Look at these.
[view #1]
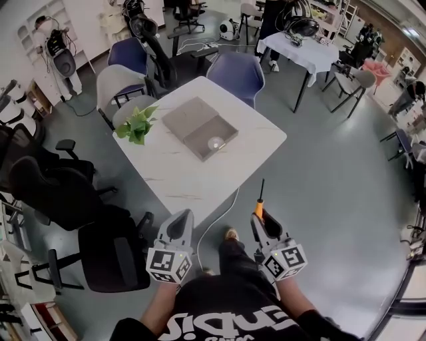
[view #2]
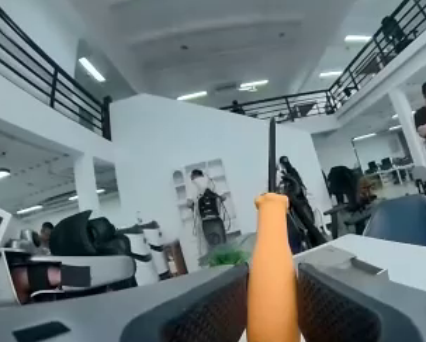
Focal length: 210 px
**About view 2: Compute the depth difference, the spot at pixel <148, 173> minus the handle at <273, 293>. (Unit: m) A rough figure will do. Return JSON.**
{"value_m": 3.9}

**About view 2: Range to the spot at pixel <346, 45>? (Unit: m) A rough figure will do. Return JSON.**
{"value_m": 5.3}

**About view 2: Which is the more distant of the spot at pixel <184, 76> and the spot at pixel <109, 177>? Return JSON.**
{"value": "spot at pixel <184, 76>"}

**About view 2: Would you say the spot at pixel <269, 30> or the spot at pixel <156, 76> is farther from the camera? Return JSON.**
{"value": "spot at pixel <156, 76>"}

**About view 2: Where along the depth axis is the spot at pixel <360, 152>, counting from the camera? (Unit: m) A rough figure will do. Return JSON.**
{"value_m": 5.2}

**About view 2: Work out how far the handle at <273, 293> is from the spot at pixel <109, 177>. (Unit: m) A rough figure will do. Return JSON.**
{"value_m": 5.8}

